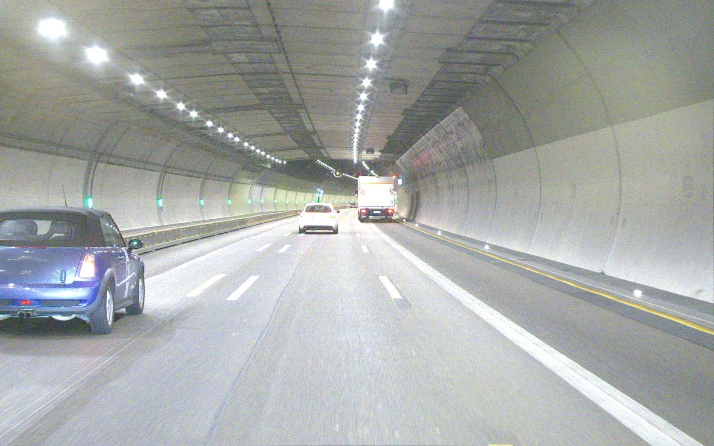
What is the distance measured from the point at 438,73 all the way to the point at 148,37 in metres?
10.5

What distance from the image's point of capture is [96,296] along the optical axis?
1294 centimetres

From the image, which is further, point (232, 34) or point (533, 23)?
point (232, 34)

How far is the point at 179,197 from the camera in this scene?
75022mm

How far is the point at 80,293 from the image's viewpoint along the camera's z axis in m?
12.8

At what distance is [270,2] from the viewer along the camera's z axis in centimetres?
2443

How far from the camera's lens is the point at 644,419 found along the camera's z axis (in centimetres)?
901

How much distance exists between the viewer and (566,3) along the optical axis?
22524 millimetres

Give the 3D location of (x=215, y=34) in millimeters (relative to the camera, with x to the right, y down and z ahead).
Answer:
(-3158, -4158, 28965)

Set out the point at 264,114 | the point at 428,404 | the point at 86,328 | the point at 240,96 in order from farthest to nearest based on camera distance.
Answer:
the point at 264,114, the point at 240,96, the point at 86,328, the point at 428,404

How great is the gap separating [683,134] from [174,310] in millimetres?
9177

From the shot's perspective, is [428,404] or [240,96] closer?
[428,404]

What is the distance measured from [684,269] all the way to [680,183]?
183 centimetres

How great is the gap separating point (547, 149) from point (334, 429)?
2740cm

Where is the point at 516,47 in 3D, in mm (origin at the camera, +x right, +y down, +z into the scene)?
(3741, -3910, 29380)

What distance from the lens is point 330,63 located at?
115ft

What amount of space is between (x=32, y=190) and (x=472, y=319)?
1084 inches

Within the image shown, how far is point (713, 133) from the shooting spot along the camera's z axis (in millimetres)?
19442

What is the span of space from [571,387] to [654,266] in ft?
40.3

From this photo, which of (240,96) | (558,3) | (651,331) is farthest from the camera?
(240,96)

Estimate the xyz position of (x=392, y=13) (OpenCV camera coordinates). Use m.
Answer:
(0.75, -4.01, 25.04)

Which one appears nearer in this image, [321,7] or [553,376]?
[553,376]

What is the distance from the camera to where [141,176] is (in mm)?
61680
